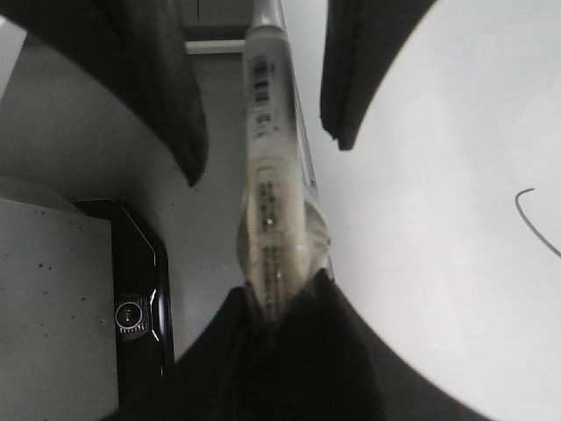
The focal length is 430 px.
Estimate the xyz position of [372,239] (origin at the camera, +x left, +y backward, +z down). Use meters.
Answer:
(-0.082, -0.373, 0.034)

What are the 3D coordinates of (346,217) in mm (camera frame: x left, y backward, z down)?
(-63, -395, 16)

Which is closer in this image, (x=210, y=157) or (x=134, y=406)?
(x=134, y=406)

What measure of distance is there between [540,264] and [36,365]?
0.596 metres

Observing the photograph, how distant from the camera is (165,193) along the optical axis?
42.48 inches

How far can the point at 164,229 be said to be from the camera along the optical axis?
1.049m

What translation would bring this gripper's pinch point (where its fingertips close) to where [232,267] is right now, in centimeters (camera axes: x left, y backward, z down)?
(11.2, -93.0, 13.0)

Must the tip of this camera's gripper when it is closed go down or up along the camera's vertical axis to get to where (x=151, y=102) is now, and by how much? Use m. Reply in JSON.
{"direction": "up", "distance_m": 0.054}

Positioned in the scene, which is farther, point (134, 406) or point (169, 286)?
point (169, 286)

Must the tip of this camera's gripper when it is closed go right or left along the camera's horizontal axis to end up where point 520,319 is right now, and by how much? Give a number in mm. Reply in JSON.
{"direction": "right", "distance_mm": 155}

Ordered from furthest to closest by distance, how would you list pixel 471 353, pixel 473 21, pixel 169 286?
pixel 169 286 > pixel 473 21 > pixel 471 353

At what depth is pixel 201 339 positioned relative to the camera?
0.089m

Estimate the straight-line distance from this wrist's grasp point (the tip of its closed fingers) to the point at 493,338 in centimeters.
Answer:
23.6

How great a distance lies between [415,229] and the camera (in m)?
0.345

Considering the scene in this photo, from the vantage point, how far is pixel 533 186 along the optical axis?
28.7cm

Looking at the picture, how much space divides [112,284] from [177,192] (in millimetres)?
320

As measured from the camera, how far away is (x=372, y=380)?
0.070 metres

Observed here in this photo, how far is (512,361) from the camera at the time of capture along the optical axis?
0.933 feet

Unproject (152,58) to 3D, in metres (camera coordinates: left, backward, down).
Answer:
(0.026, -0.089, -0.029)

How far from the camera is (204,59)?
121.4 centimetres

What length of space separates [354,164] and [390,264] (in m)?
0.096

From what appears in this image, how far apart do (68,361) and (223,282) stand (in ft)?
1.400

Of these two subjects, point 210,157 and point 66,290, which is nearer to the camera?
point 66,290

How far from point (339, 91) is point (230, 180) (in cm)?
102.2

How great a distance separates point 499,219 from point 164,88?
27.3 centimetres

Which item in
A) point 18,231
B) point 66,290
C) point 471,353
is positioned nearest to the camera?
point 471,353

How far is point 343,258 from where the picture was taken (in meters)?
0.394
